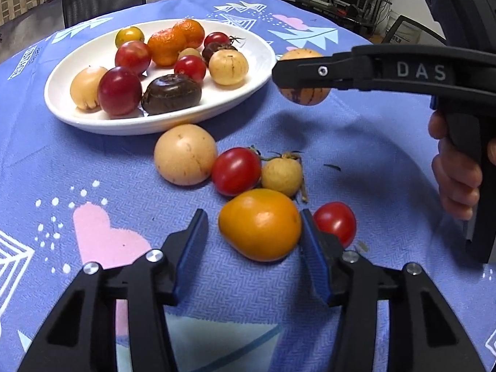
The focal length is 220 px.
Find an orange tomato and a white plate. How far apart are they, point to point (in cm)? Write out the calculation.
Orange tomato: pixel (258, 223), depth ≈ 9.8 cm
White plate: pixel (99, 52), depth ≈ 22.7 cm
Gap in the image plane ≈ 27.1 cm
Depth gap = 22.7 - 9.8 = 12.9 cm
Straight-line distance = √(gap in the image plane² + depth gap²) = √(27.1² + 12.9²) = 30.0 cm
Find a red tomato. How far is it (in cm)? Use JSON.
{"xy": [333, 218], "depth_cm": 11.3}
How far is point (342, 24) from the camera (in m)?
1.057
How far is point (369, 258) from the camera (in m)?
0.118
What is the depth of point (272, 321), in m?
0.090
